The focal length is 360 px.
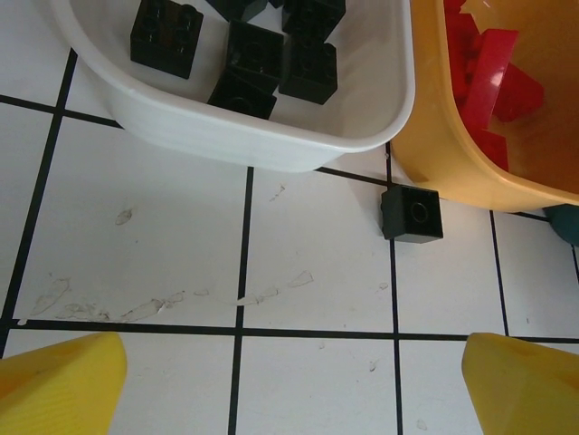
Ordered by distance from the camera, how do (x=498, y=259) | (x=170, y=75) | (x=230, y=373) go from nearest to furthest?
1. (x=230, y=373)
2. (x=170, y=75)
3. (x=498, y=259)

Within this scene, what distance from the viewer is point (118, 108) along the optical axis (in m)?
0.158

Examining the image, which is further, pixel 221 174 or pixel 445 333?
pixel 445 333

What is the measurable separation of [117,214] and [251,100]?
0.294 feet

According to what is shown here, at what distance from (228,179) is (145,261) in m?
0.062

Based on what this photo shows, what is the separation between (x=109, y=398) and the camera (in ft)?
0.288

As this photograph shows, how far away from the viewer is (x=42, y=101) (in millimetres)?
172

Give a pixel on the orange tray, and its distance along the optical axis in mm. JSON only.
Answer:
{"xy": [452, 172], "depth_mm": 216}

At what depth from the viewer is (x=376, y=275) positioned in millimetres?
224

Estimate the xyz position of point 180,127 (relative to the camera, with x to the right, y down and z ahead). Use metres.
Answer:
(-0.046, -0.040, 0.154)

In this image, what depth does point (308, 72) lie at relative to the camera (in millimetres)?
215

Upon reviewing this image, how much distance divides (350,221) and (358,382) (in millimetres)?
94

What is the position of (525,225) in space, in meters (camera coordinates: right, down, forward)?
(0.197, 0.005, 0.295)

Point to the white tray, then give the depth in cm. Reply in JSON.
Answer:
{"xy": [225, 136], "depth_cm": 15.7}

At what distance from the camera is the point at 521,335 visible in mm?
262

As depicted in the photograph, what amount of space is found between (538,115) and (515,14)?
0.344ft

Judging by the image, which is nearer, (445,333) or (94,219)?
(94,219)

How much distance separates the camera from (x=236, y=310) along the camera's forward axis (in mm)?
185

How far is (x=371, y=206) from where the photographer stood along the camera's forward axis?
0.236 meters
